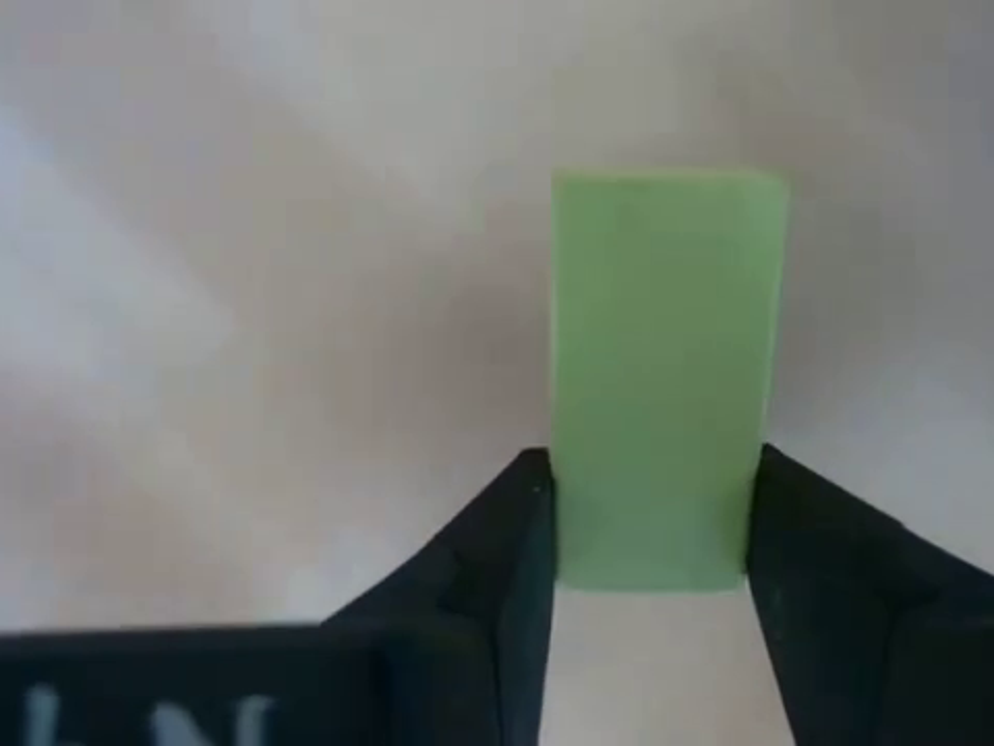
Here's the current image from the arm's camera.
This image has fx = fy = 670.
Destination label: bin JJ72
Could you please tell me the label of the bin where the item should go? Bin JJ72
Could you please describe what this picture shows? A dark two-fingered gripper holds a light green rectangular block above a blurry, pale surface.
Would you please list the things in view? A light green block, two dark gripper fingers and a pale, blurry surface.
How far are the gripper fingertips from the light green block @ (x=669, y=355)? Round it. approx. 3cm
